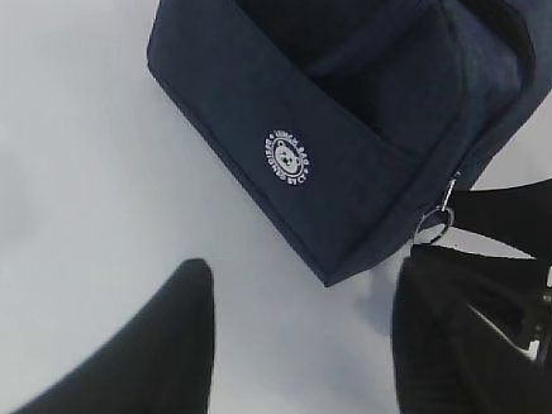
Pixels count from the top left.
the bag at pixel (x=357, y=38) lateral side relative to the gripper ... right
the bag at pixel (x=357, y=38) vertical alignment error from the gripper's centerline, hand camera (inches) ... up by 0.4
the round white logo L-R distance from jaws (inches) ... left by 0.3
